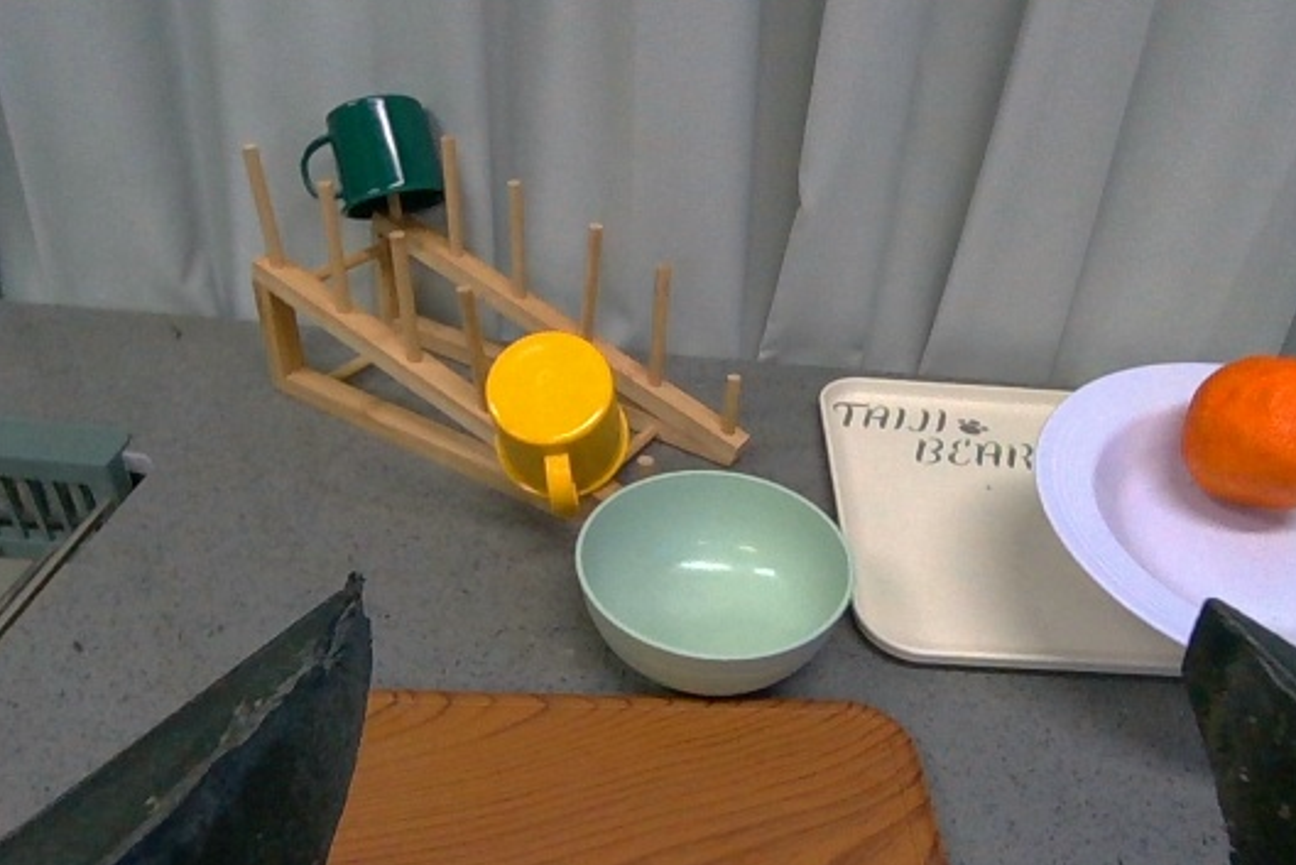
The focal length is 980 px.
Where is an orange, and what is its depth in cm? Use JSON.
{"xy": [1265, 427], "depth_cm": 49.1}
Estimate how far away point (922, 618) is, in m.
0.530
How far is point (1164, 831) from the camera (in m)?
0.424
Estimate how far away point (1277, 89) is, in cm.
62.7
